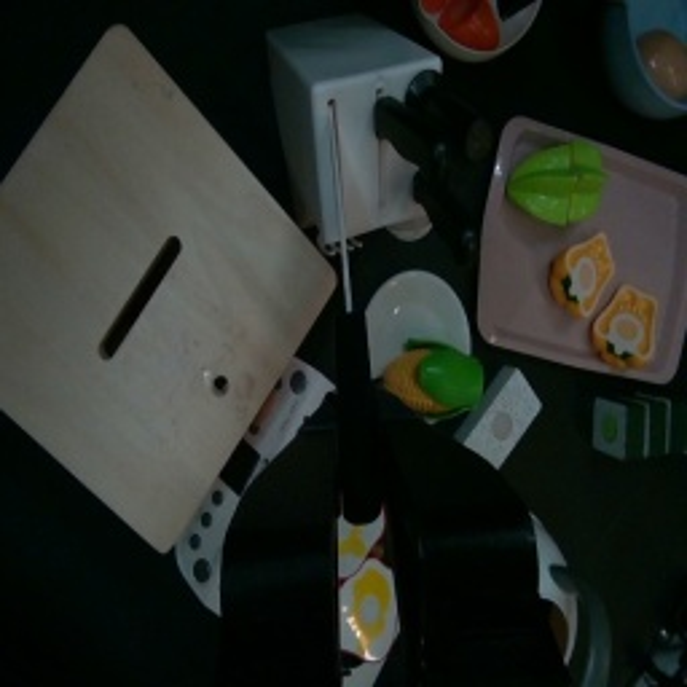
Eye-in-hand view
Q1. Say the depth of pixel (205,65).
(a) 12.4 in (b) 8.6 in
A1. a

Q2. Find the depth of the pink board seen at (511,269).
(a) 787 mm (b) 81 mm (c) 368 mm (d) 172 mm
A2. c

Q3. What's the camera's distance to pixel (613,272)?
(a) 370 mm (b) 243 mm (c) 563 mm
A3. a

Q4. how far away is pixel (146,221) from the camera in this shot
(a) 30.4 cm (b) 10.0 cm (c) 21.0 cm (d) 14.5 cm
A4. c

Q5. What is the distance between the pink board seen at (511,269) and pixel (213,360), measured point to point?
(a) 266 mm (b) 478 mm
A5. a

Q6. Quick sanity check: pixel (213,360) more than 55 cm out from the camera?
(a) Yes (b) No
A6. b

